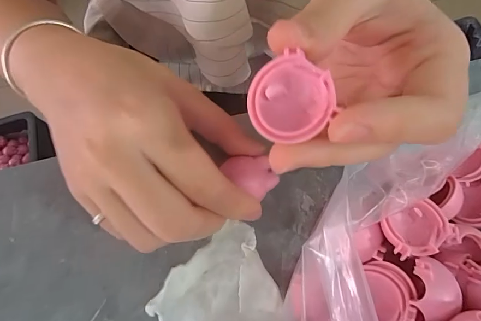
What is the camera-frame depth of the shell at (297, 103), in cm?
11.7
